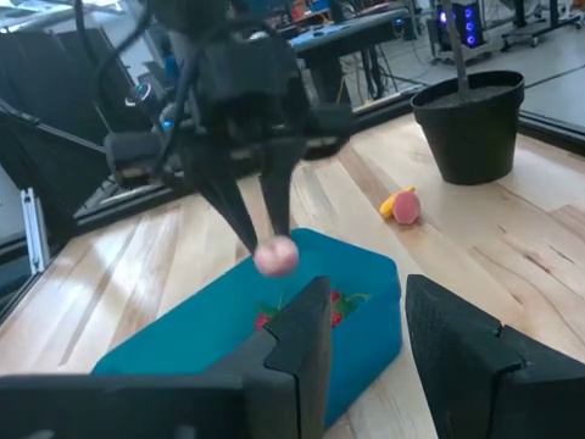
1. In this picture, how far from the camera is the point at (26, 57)? Round it.
About 338 cm.
2. distance from camera to the point at (288, 314)? Round it.
About 8 cm.
3. Give an estimate of the distance between the point at (362, 243) and the point at (255, 246). Round it.
About 16 cm.
4. Which object, the point at (255, 246) or the point at (362, 243), has more distance to the camera?
The point at (362, 243).
5. Quick one: depth of the point at (584, 249)? Round it.
About 29 cm.
6. How far away from the viewer does the point at (267, 353) sit? Round it.
About 6 cm.
7. From this vantage point, how far off is the point at (27, 93)? Round it.
About 338 cm.
8. How far do you reckon the point at (26, 57) is from the point at (288, 314)? Round it.
About 413 cm.
